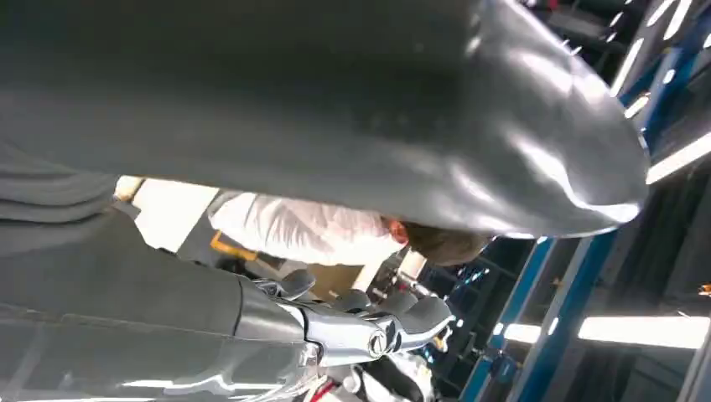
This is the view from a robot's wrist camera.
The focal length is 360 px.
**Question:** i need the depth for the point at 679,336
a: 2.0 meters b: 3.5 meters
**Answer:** a

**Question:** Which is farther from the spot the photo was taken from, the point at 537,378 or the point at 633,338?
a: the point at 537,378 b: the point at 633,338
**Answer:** a

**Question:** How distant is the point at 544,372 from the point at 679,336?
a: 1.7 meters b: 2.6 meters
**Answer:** a

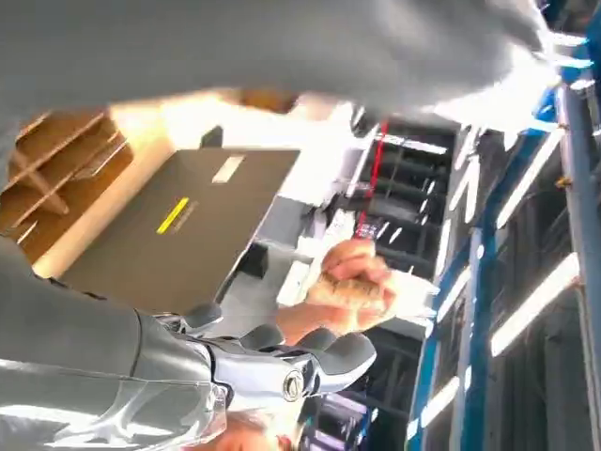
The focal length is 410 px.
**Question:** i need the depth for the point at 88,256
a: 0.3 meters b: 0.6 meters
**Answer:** b

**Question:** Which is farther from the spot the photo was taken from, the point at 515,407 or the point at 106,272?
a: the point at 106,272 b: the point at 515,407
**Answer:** b

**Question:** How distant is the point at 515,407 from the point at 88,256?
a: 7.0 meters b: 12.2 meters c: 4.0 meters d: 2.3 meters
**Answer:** c

